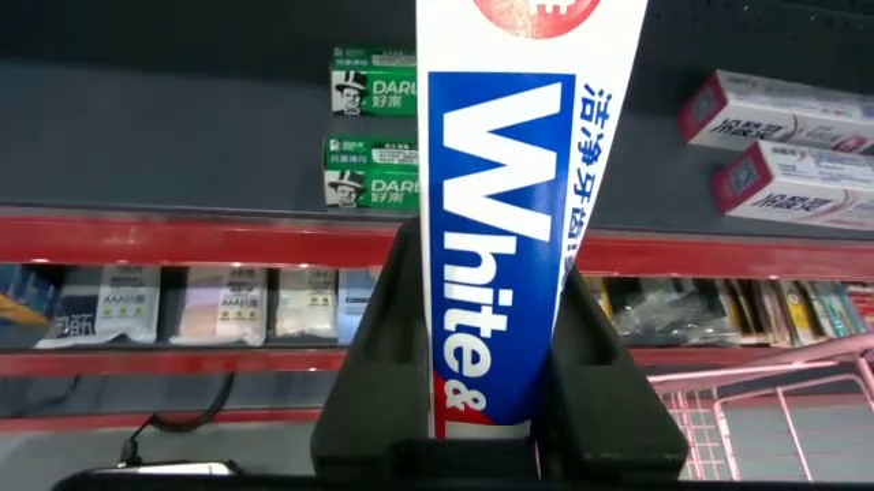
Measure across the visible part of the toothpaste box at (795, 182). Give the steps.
Physical size ≈ 6.9 cm
Edges: (791, 221), (799, 147)
Size in pixels = √((799 - 791)² + (221 - 147)²) = 74 px
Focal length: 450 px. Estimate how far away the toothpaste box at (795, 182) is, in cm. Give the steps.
Distance = focal length · physical size / size in pixels = 450 · 6.9 / 74 = 42.0 cm
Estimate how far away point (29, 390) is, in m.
0.95
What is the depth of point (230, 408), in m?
1.01
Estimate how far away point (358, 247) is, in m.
0.35
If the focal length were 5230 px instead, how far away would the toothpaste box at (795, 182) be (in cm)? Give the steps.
Distance = focal length · physical size / size in pixels = 5230 · 6.9 / 74 = 487.7 cm
